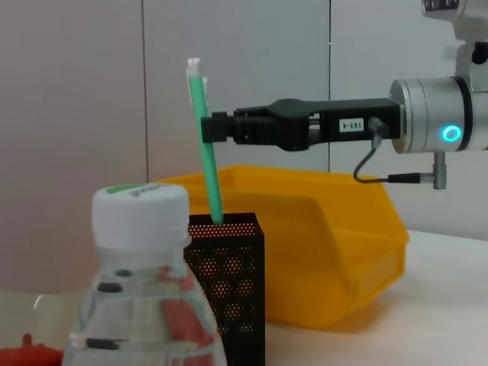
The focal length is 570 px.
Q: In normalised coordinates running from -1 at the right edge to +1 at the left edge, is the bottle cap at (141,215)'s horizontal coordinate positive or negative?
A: Positive.
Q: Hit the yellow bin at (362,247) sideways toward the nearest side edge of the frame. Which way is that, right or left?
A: Right.
